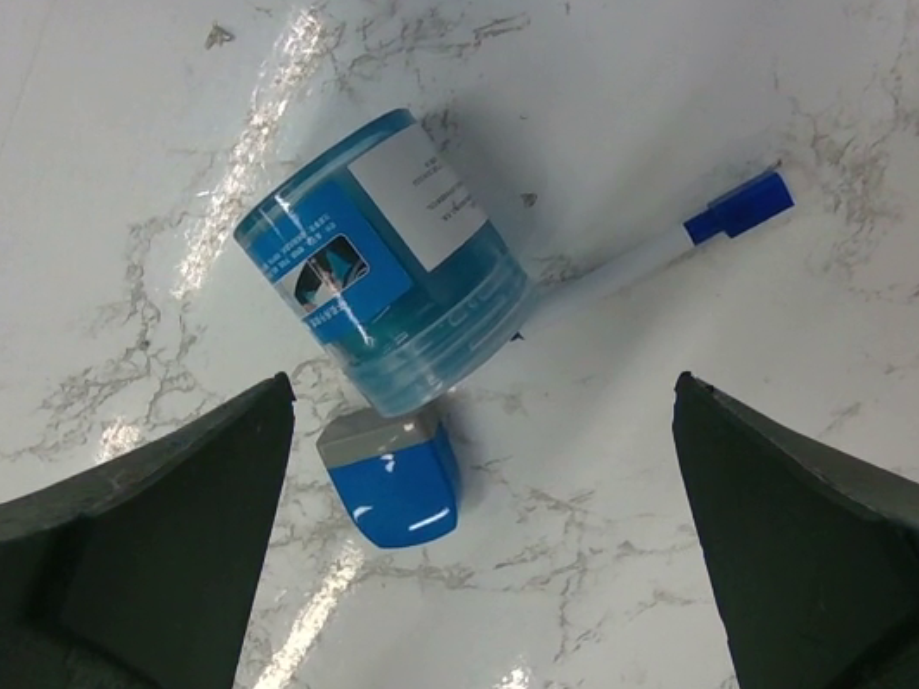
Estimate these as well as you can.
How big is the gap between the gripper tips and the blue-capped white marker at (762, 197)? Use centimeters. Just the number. 12.4
